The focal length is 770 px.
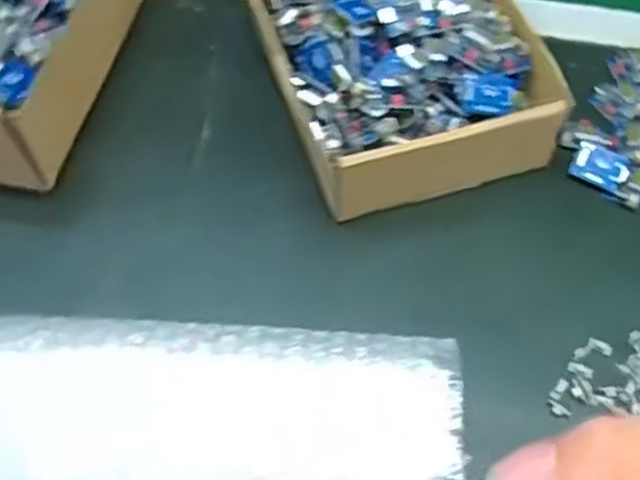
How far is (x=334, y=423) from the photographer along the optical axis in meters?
0.34

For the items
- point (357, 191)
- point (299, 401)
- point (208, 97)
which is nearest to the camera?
point (299, 401)

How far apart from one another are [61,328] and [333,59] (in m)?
0.21

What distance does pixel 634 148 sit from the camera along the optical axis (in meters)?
0.45

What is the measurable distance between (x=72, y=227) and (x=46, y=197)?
2.3 centimetres

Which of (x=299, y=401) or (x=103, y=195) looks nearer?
(x=299, y=401)

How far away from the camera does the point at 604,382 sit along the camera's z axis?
0.38m

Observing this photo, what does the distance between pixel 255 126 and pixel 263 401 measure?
0.626ft

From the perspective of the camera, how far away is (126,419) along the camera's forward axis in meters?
0.34

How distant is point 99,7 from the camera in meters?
0.48

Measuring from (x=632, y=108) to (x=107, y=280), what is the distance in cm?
32.9

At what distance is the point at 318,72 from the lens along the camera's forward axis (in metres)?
0.45

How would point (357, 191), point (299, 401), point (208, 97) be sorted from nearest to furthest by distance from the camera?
point (299, 401) < point (357, 191) < point (208, 97)

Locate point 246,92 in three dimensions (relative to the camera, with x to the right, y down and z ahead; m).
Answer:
(-0.045, -0.091, 0.480)

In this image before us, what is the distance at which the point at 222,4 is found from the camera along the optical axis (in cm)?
50.9

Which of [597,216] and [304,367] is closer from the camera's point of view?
[304,367]

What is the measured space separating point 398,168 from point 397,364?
12.6 centimetres

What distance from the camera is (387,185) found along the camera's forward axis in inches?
17.00

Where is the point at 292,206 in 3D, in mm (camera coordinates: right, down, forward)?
(-15, -20, 454)

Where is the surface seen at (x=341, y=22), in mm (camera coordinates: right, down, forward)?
(13, -125, 442)

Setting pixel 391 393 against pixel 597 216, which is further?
pixel 597 216

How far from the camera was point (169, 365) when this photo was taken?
13.63 inches

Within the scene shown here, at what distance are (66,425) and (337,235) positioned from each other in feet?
0.59
